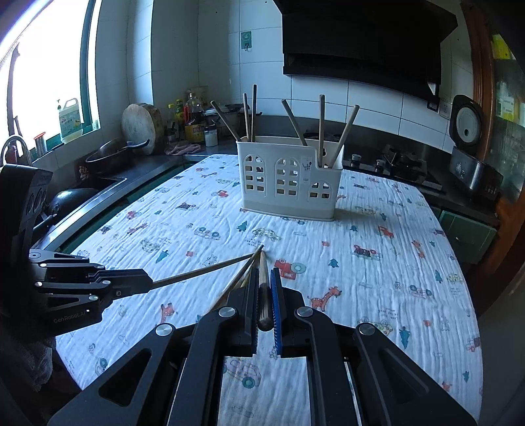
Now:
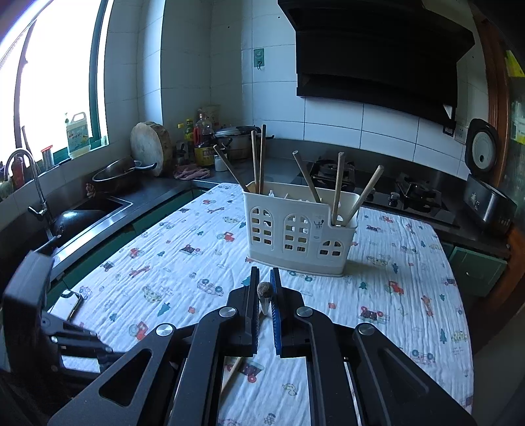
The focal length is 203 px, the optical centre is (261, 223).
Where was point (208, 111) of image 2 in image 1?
[196, 92]
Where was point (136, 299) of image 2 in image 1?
[134, 252]
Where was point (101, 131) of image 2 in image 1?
[93, 116]
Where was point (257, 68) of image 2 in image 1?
[245, 50]
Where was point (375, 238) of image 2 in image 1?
[363, 193]
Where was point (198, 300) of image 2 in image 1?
[196, 245]
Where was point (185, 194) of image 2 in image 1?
[177, 169]
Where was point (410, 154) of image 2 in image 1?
[396, 128]
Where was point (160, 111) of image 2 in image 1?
[151, 93]
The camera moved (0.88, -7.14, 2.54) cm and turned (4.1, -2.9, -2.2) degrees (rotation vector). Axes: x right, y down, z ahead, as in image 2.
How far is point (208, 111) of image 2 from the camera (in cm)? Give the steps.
In image 1: (196, 92)
Lens distortion: too large to triangulate
Depth ≈ 113.6 cm
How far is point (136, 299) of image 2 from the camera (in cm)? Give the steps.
In image 1: (134, 252)
Lens distortion: too large to triangulate
Depth ≈ 29.7 cm
